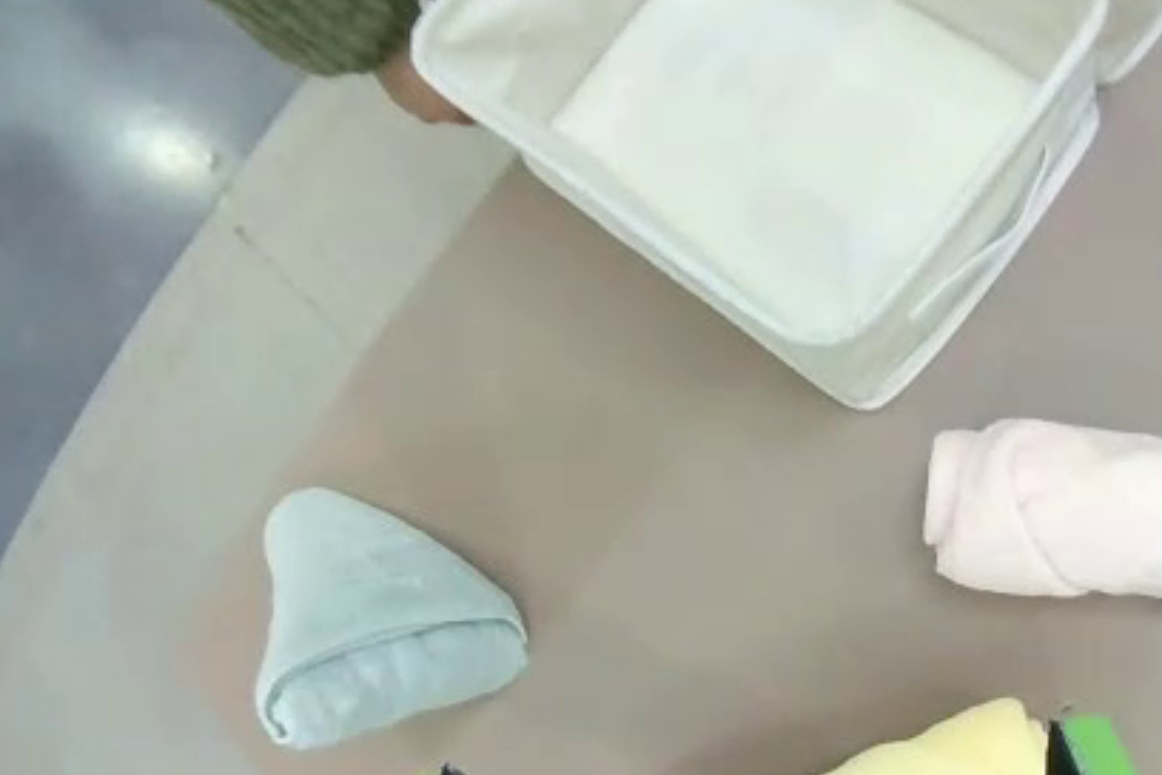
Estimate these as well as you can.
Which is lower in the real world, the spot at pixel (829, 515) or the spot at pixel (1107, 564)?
The spot at pixel (829, 515) is lower.

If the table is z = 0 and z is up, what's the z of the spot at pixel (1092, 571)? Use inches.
Its height is 2.6 inches.

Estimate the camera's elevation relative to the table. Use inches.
It's 21.4 inches up.

